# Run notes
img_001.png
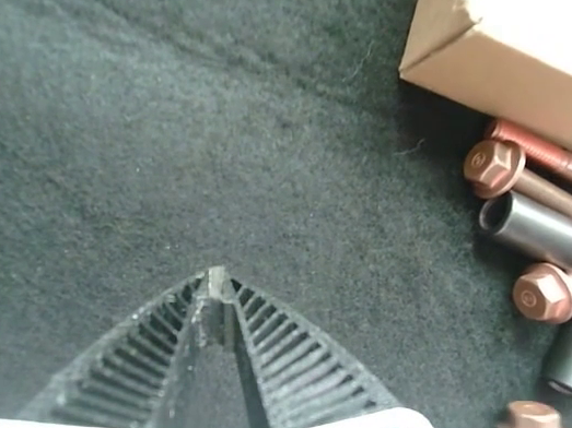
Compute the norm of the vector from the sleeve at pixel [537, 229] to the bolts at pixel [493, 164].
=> about 0.023 m
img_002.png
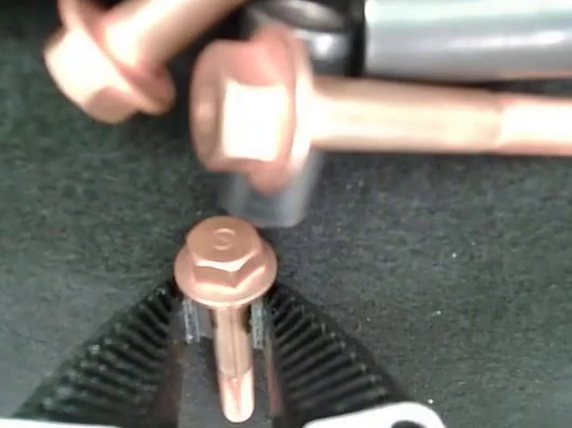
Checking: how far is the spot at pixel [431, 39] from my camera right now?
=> about 0.077 m
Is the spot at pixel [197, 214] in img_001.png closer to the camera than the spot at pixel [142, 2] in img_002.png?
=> no
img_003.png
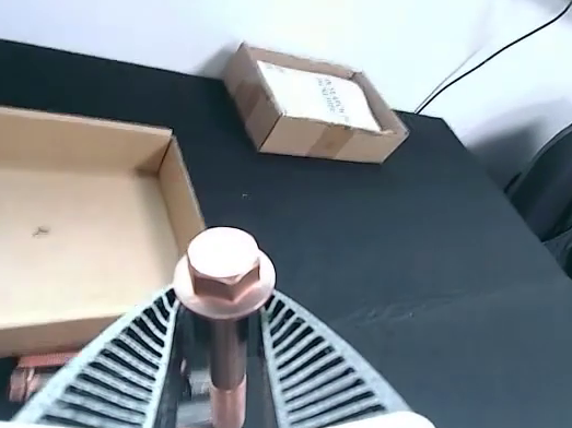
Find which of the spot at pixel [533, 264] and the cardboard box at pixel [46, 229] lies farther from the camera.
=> the spot at pixel [533, 264]
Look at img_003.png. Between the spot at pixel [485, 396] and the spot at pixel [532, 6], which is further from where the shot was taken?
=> the spot at pixel [532, 6]
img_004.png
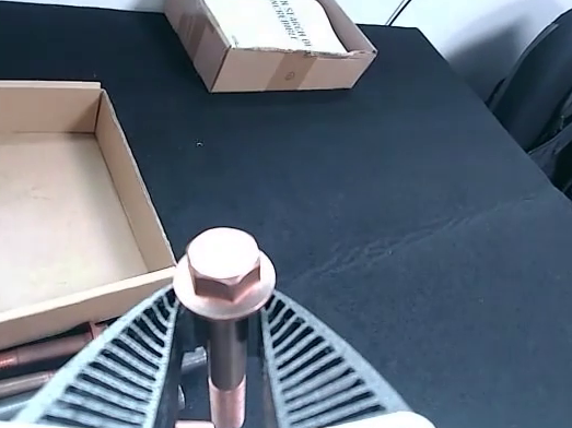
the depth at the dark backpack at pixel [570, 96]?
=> about 0.724 m
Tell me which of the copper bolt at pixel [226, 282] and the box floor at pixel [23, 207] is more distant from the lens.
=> the box floor
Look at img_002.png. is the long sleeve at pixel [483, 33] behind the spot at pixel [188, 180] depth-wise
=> no
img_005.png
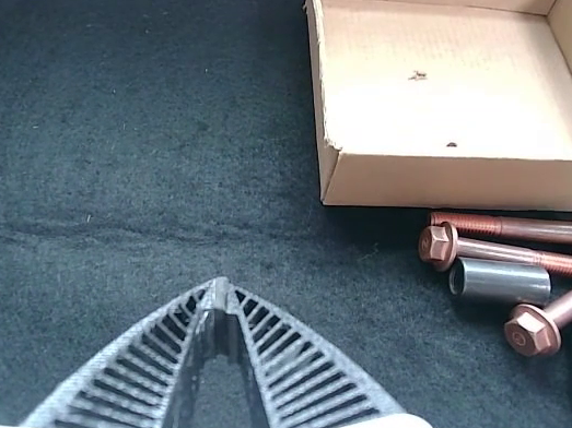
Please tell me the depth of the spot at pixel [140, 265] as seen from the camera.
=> about 0.173 m
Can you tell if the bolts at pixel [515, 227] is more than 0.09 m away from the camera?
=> yes
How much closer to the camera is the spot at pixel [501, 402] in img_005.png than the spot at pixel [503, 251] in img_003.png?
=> 0.443 m
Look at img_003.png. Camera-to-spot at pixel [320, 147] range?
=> about 0.496 m
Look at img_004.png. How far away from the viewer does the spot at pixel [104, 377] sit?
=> about 0.088 m
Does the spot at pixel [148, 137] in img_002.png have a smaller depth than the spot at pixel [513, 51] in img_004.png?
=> yes
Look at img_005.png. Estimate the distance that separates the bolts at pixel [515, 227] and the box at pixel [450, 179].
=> about 0.039 m
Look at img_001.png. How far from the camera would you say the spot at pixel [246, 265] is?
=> about 0.134 m
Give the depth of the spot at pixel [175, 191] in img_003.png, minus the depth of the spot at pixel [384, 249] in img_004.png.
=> -0.072 m
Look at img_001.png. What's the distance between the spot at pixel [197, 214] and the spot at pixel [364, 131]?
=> about 0.055 m
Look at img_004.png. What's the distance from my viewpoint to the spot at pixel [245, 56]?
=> about 0.399 m
